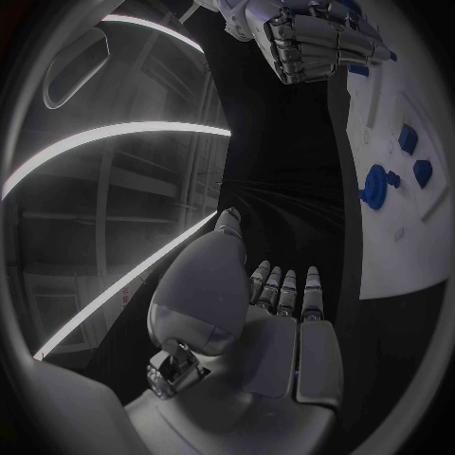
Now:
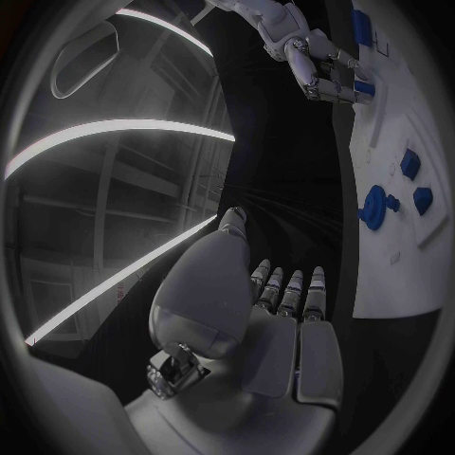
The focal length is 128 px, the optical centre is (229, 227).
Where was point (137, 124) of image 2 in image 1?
[132, 128]
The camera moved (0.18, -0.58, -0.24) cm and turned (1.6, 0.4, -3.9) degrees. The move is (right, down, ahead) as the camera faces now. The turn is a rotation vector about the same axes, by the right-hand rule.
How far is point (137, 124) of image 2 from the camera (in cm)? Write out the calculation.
Same point in image 1: (132, 128)
Lens distortion: too large to triangulate
Estimated depth ≈ 107.0 cm
